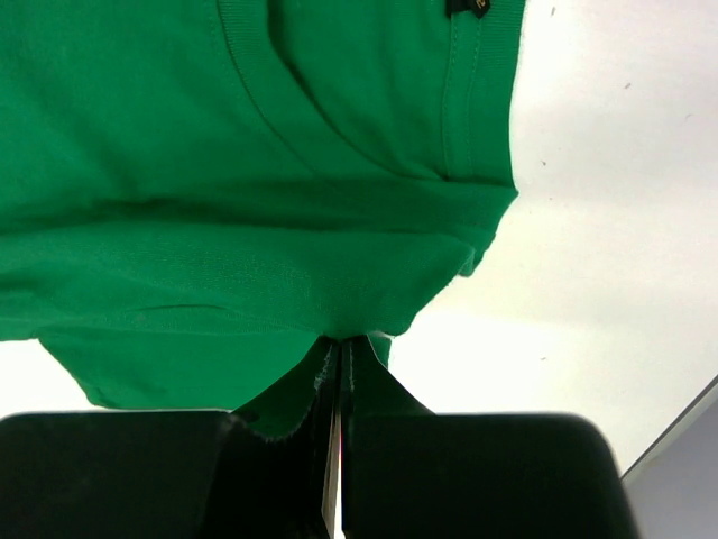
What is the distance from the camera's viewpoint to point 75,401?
26.2cm

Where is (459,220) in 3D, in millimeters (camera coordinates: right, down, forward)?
(41, -22, 184)

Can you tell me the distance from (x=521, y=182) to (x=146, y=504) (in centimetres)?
18.4

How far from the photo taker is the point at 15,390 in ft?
0.847

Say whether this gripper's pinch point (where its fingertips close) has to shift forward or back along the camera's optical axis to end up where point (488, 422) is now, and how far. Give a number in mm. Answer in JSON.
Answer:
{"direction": "back", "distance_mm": 116}

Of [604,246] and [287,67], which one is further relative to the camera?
[604,246]

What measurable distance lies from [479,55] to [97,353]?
22.5cm

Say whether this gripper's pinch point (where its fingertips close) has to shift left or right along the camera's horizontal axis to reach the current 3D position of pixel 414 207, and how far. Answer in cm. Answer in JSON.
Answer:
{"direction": "right", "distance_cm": 2.7}

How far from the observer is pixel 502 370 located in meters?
0.255

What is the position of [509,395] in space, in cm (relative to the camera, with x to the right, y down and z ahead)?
(9.0, 7.5, 26.9)

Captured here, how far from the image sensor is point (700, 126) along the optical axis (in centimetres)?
17.3

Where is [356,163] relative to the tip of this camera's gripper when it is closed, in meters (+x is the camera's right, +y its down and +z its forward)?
(0.003, -0.062, 0.026)

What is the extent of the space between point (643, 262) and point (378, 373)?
0.176m

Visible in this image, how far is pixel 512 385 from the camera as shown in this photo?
0.863 feet

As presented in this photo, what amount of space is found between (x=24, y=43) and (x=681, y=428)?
39.9 centimetres

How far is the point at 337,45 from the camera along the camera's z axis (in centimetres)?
15.1

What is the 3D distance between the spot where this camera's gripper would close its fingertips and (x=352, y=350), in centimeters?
3.5

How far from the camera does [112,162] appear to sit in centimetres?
17.4

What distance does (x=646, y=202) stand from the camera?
0.193m

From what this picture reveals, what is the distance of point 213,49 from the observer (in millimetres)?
151

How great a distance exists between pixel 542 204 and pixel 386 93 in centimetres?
8.5

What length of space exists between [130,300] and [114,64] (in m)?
0.097

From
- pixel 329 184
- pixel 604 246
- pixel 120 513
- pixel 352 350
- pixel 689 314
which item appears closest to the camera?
pixel 120 513

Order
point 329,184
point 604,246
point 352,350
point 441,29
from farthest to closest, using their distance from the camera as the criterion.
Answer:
point 604,246 > point 329,184 > point 441,29 > point 352,350

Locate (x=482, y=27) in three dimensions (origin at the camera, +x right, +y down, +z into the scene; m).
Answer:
(0.040, -0.081, 0.146)

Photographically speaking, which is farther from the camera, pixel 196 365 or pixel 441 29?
pixel 196 365

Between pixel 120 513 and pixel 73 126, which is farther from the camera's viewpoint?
pixel 73 126
